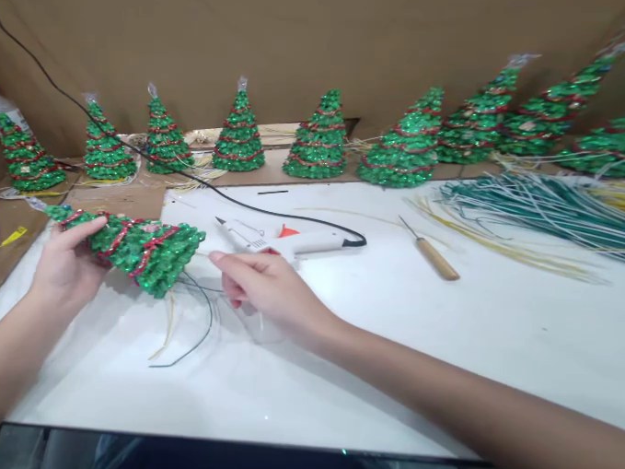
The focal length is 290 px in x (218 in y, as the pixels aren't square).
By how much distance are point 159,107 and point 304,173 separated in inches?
11.19

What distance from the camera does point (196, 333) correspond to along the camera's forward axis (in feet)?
0.874

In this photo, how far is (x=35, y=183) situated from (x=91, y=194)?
11.3cm

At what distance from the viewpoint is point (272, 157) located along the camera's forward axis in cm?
59.5

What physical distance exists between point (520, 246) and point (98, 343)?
1.564 feet

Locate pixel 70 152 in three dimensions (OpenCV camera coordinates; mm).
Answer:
(-500, -240, 487)

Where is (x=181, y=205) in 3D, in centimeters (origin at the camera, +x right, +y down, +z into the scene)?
(-19.0, -5.7, 42.2)

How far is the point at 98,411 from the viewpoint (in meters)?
0.192

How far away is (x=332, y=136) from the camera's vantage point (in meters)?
0.490

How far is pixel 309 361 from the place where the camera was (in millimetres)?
279

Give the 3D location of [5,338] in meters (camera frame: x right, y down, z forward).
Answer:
(-0.214, 0.109, 0.152)

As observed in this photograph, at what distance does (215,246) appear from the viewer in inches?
14.46

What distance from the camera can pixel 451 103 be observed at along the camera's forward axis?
0.778 m

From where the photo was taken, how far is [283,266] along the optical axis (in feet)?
0.851

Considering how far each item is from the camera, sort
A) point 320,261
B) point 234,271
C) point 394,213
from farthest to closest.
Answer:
point 394,213, point 320,261, point 234,271

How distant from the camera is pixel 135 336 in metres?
0.245

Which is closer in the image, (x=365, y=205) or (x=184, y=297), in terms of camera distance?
(x=184, y=297)

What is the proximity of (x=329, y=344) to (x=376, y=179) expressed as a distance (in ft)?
1.252

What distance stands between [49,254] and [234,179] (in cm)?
36.8

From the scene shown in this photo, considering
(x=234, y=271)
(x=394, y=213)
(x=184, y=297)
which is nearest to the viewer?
(x=234, y=271)

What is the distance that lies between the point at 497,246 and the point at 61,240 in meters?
0.468

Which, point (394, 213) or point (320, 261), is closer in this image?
point (320, 261)
